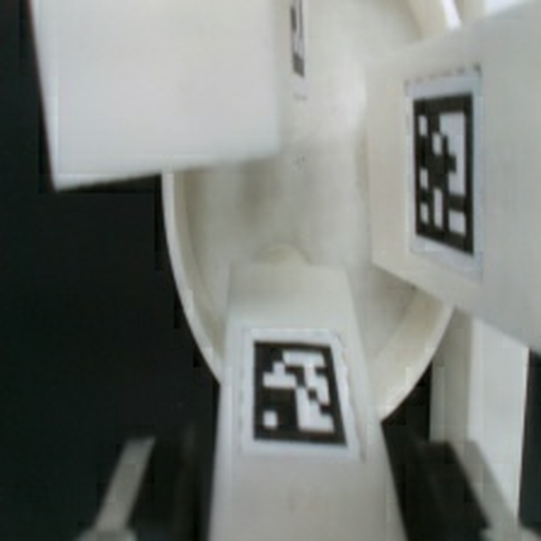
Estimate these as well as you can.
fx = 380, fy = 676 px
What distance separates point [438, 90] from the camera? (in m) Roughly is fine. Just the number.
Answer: 0.09
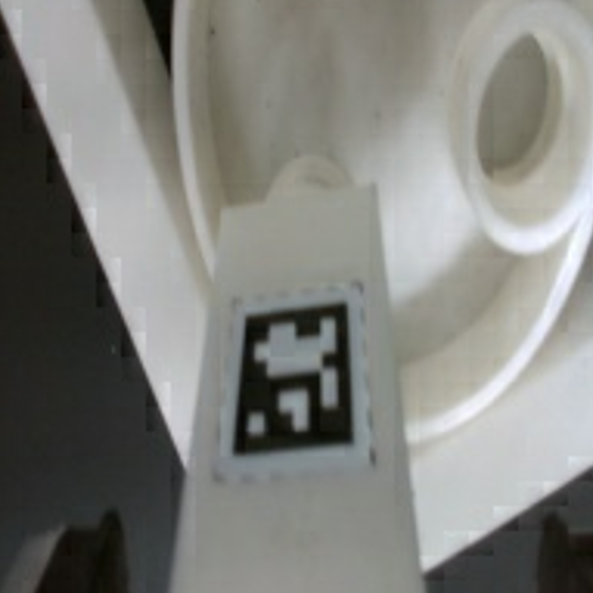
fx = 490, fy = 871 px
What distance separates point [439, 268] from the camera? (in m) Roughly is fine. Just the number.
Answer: 0.14
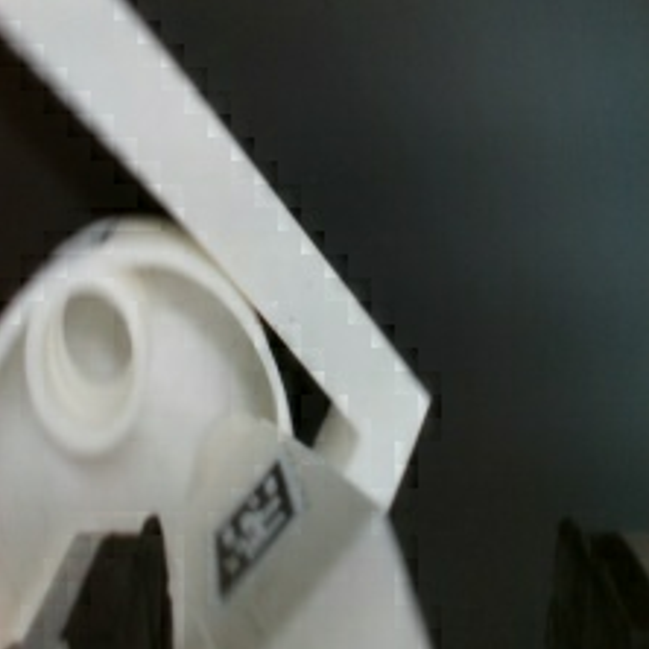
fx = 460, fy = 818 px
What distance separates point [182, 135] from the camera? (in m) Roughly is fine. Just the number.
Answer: 0.13
